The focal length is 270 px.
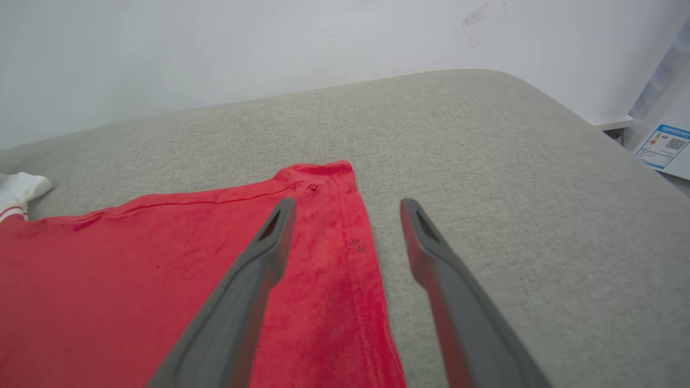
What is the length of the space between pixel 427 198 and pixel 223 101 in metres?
0.488

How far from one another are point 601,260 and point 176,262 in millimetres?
265

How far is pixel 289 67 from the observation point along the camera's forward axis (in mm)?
500

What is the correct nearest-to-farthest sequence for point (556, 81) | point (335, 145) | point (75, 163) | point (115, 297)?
point (115, 297), point (335, 145), point (75, 163), point (556, 81)

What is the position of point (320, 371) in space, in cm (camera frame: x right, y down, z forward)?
(-1.1, 8.5, 12.3)

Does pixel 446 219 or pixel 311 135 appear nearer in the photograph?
pixel 446 219

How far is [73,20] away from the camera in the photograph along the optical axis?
1.322 ft

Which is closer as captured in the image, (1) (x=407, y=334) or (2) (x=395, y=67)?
(1) (x=407, y=334)

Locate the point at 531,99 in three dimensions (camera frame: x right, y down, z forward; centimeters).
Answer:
(21.2, -10.4, 29.4)

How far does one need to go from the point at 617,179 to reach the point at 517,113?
0.106m

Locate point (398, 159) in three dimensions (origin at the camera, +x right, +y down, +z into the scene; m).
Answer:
(0.046, -0.026, 0.223)

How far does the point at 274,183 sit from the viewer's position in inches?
8.15

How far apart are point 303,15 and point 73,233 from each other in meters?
0.440

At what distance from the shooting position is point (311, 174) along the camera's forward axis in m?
0.206

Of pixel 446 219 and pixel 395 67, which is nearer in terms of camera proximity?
pixel 446 219

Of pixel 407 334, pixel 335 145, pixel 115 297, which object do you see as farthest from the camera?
pixel 335 145

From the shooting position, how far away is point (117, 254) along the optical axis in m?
0.177

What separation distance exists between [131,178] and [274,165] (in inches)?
5.44

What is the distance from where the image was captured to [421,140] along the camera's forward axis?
24.1 centimetres

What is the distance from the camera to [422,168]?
213 mm

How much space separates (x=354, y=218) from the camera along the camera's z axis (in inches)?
6.98

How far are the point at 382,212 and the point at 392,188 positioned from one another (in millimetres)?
25

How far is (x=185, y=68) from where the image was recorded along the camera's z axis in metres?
0.477
